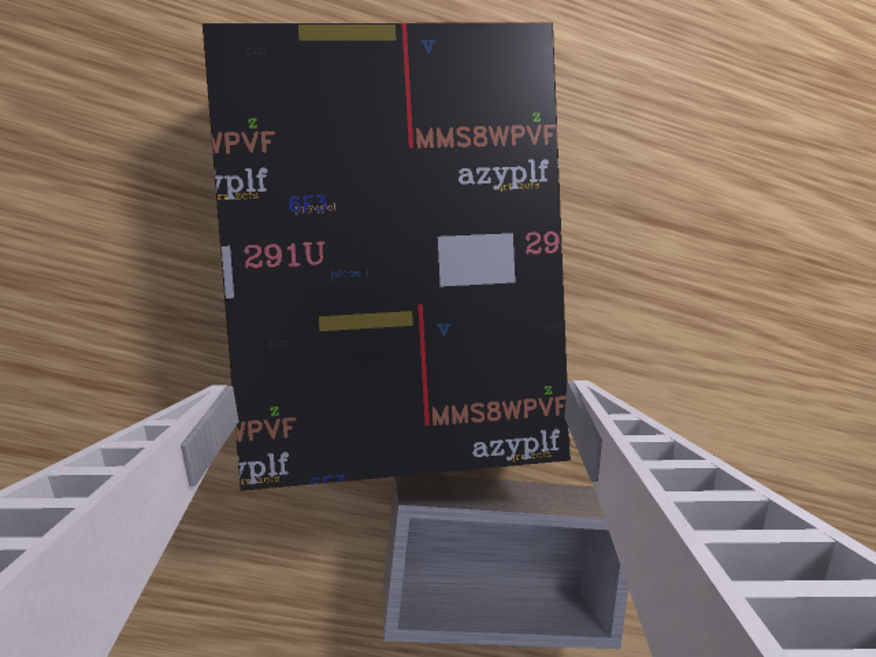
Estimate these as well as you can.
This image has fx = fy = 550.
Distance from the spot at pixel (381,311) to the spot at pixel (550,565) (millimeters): 216
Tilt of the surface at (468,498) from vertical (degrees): 0
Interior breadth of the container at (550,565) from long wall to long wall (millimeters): 63
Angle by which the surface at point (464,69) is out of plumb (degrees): 90
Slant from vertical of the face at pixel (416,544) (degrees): 90
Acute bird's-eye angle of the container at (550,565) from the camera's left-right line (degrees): 6
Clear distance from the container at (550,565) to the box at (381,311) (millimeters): 23
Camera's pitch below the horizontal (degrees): 83
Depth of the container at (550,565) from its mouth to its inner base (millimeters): 49
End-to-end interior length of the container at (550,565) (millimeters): 124
